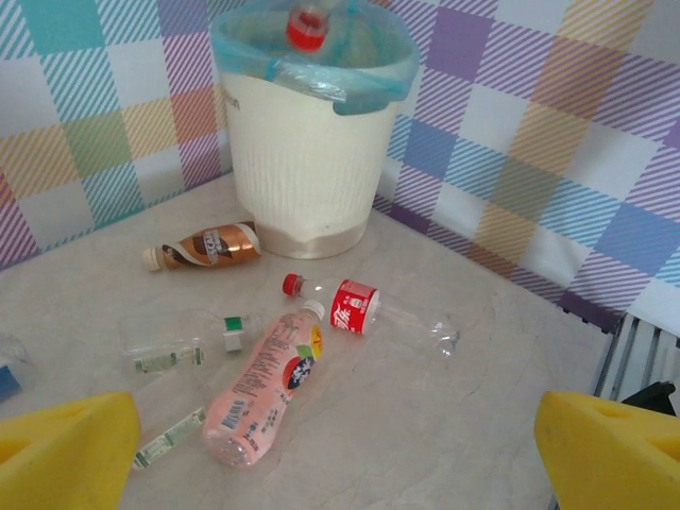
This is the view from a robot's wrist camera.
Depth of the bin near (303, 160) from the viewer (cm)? 53.3 centimeters
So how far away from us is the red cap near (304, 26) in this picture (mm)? 565 millimeters
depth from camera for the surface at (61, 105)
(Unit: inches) 22.1 inches
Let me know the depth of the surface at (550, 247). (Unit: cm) 68.2 centimeters
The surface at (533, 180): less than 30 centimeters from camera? no
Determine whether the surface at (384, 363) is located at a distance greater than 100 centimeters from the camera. no
